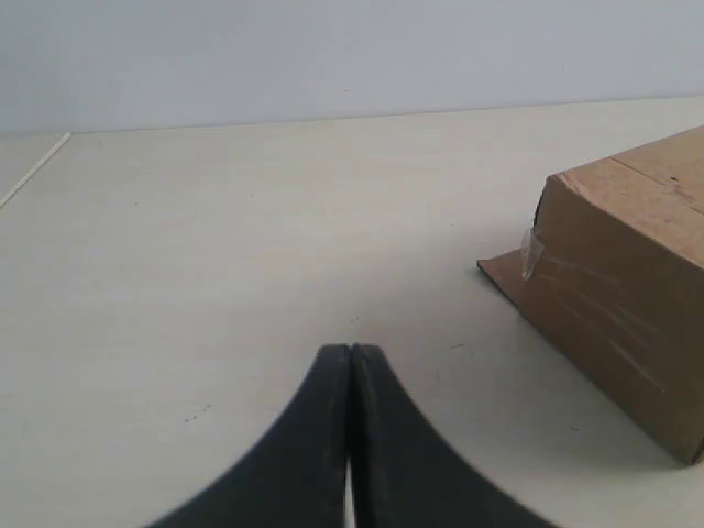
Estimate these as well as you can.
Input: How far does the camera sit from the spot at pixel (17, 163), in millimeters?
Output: 623 mm.
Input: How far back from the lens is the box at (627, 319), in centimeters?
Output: 28.2 cm.
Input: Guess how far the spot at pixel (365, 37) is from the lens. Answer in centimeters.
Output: 61.4 cm.
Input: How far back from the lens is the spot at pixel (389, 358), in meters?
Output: 0.346 m.
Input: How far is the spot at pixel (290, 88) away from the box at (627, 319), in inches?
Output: 18.9 in.
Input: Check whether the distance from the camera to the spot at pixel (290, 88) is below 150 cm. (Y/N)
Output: Y.
